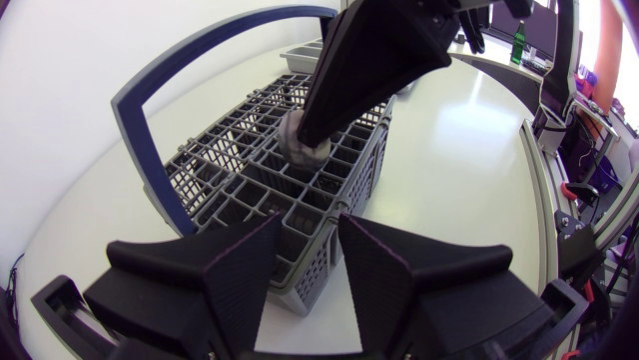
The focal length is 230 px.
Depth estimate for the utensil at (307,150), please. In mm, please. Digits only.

140

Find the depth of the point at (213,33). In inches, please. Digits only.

3.4

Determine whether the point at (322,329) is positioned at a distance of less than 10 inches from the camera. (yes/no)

Yes.

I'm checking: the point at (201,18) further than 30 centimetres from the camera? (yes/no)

Yes.

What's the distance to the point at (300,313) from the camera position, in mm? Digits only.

168

